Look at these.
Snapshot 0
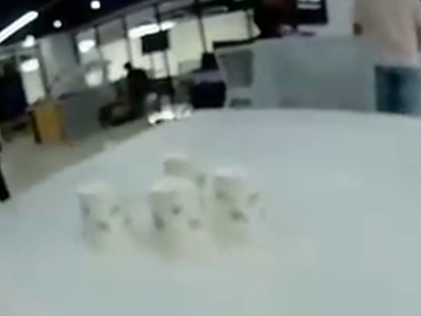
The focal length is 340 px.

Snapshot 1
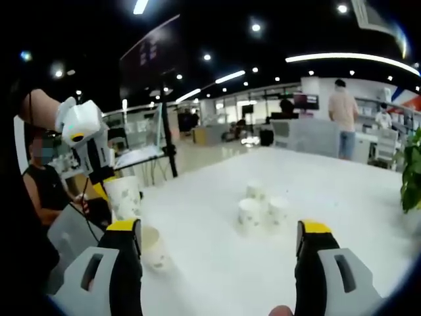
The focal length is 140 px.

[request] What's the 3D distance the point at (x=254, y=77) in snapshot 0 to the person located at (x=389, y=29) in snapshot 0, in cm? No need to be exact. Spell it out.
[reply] One hundred thirty-nine centimetres.
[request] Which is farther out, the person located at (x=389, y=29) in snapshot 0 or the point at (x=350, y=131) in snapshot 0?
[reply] The person located at (x=389, y=29) in snapshot 0.
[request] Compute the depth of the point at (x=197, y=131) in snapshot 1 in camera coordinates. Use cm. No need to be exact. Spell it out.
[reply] Five hundred twenty-four centimetres.
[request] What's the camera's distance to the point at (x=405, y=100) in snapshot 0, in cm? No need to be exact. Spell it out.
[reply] Two hundred three centimetres.
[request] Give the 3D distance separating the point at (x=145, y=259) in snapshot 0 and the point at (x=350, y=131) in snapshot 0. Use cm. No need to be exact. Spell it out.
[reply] Sixty-five centimetres.
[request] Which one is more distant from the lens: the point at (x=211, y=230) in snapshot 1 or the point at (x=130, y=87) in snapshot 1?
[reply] The point at (x=130, y=87) in snapshot 1.
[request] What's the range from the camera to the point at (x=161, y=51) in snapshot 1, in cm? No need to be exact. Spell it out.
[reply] Forty-nine centimetres.
